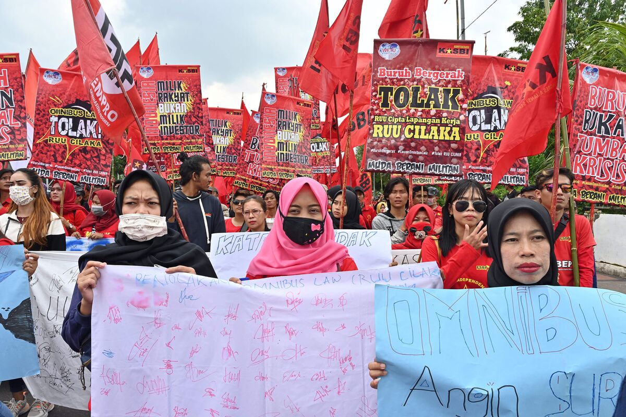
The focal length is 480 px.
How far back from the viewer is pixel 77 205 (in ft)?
23.2

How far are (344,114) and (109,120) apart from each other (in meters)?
4.90

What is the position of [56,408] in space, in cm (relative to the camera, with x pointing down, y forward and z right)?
(172, 409, -220)

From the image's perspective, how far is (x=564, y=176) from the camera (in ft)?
12.8

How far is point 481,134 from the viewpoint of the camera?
7.33 m

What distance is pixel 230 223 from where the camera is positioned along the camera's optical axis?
19.9ft

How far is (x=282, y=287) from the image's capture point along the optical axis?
250cm

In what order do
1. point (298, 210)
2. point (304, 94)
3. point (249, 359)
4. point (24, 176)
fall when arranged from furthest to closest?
point (304, 94) > point (24, 176) > point (298, 210) > point (249, 359)

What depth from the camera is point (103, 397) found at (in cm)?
227

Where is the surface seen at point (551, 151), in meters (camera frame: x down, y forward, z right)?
(-1.71, 14.38, 7.19)

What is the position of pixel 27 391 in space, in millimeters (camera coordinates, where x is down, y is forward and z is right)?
(1656, 4324, -2582)

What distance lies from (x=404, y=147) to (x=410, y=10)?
2.09 meters

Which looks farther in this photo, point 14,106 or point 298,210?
point 14,106

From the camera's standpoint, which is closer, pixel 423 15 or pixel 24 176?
pixel 24 176

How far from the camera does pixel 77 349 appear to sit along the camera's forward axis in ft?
8.13

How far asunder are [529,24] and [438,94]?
18598 millimetres

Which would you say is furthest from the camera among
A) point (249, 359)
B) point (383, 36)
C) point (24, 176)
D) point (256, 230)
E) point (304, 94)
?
point (304, 94)

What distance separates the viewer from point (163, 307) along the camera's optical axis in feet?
7.84

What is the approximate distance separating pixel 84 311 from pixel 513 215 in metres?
2.09

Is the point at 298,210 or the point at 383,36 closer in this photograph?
the point at 298,210

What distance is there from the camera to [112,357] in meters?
2.32

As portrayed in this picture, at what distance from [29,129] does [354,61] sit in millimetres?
8087

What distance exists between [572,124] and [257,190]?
21.9ft
